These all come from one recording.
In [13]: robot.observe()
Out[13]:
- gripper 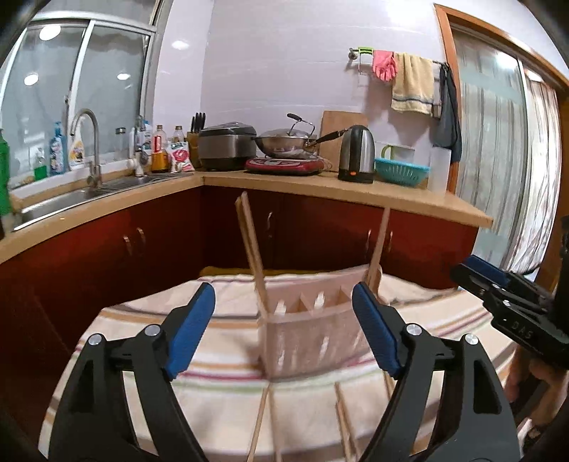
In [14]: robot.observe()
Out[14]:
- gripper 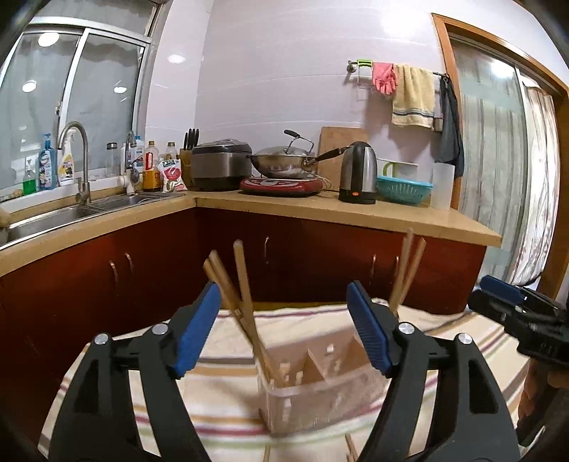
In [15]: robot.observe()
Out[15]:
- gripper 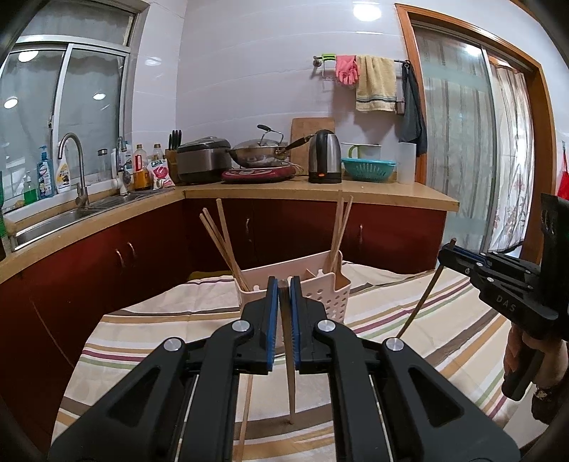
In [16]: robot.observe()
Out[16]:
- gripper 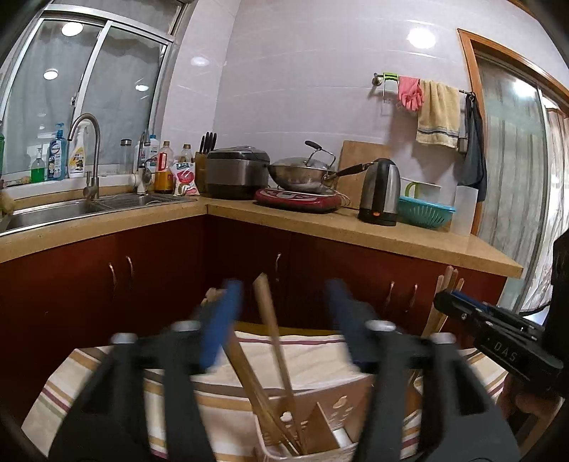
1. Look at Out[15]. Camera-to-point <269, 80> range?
Around 117.5 cm
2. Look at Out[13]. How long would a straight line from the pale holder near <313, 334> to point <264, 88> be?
Around 142.5 cm
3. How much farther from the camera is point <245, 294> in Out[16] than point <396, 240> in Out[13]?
13.6 cm
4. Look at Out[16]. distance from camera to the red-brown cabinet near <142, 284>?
Around 56.8 cm
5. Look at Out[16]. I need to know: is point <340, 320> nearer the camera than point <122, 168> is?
Yep
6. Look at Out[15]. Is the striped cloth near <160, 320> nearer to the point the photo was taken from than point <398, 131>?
Yep
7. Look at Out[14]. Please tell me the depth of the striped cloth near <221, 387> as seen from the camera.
Around 26.2 cm
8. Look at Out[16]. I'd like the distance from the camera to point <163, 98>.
Around 102.9 cm
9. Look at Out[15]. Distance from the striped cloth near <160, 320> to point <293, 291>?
Around 42.6 cm
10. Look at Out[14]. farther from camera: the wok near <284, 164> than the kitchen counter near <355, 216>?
Yep
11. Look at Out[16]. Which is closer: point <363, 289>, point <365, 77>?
Point <363, 289>
